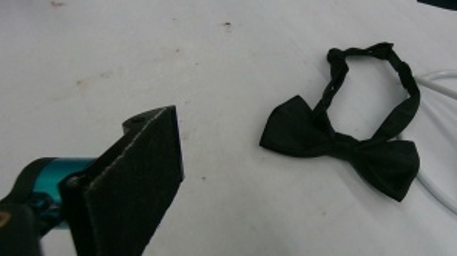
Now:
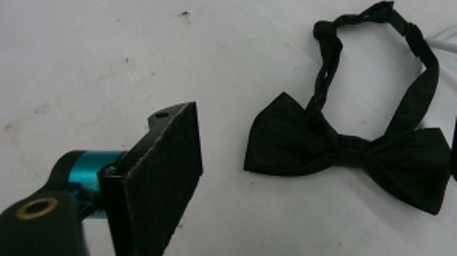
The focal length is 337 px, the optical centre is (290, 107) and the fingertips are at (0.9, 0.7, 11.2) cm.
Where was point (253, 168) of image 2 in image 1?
[267, 145]
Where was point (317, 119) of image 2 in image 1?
[321, 118]
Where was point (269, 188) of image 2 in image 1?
[276, 163]
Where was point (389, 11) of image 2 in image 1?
[389, 51]
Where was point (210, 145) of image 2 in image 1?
[234, 125]
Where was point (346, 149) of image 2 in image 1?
[341, 142]
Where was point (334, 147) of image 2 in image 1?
[331, 139]
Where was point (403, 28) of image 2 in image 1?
[397, 65]
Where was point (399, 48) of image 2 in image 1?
[391, 80]
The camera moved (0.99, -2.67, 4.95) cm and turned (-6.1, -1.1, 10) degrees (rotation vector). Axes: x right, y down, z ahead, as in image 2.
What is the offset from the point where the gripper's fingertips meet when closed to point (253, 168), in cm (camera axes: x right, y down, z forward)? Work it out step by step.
Match in image 1: (267, 145)
Lens distortion: small
Without the rotation = (267, 145) rotated by (6.1, 1.1, -10) degrees = (277, 112)
Disparity in y = 112 - 168 = -56 px
Pixels from centre = 112 - 107 = 5 px
Depth = (focal length × move down - pixels from centre × move ahead) / disparity = (337 × (-2.67) - 5 × 4.95) / (-56) = (-899.79 - 24.75) / (-56) = -924.54 / (-56) = 16.5 cm
Right of the camera = (x - centre x) × depth / focal length = (253 - 290) × 16.5 / 337 = -1.8 cm
Down from the camera = (y - centre y) × depth / focal length = (168 - 107) × 16.5 / 337 = 3.0 cm
Offset = (right, down, depth) - fingertips = (-1.8, 3.0, 16.5) - (0.9, 0.7, 11.2) = (-2.7, 2.3, 5.3) cm
Between the fingers? no
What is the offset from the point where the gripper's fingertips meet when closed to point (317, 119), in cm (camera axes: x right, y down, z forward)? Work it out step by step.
Match in image 1: (321, 118)
Lens distortion: small
Without the rotation = (321, 118) rotated by (6.1, 1.1, -10) degrees = (326, 76)
Disparity in y = 76 - 119 = -43 px
Pixels from centre = 76 - 107 = -31 px
Depth = (focal length × move down - pixels from centre × move ahead) / disparity = (337 × (-2.67) - (-31) × 4.95) / (-43) = (-899.79 - (-153.45)) / (-43) = -746.34 / (-43) = 17.4 cm
Right of the camera = (x - centre x) × depth / focal length = (317 - 290) × 17.4 / 337 = 1.4 cm
Down from the camera = (y - centre y) × depth / focal length = (119 - 107) × 17.4 / 337 = 0.6 cm
Offset = (right, down, depth) - fingertips = (1.4, 0.6, 17.4) - (0.9, 0.7, 11.2) = (0.5, -0.1, 6.2) cm
Between the fingers? no
